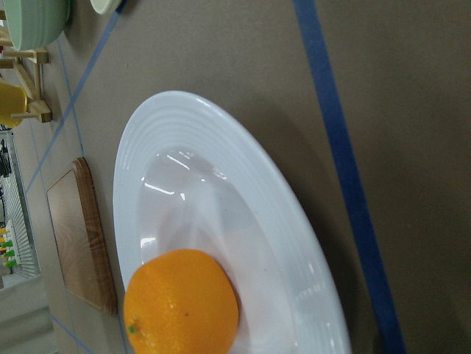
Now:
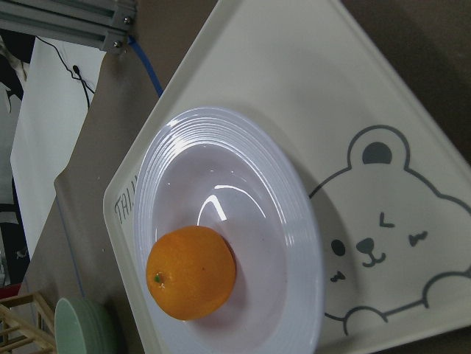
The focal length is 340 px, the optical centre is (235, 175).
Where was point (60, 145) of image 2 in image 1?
out of view
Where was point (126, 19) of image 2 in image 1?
out of view
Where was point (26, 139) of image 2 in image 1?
out of view
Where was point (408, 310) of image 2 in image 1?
out of view
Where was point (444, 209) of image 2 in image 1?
out of view
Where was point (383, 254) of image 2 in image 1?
out of view
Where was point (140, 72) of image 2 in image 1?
out of view
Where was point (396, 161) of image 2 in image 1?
out of view
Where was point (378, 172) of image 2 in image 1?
out of view
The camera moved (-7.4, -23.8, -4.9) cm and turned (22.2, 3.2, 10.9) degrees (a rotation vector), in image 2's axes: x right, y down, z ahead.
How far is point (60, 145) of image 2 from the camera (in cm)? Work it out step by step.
In image 1: out of view, so can't triangulate
Depth by eye ≈ 94.5 cm
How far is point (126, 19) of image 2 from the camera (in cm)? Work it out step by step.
In image 1: out of view, so can't triangulate
Depth by eye ≈ 38.4 cm
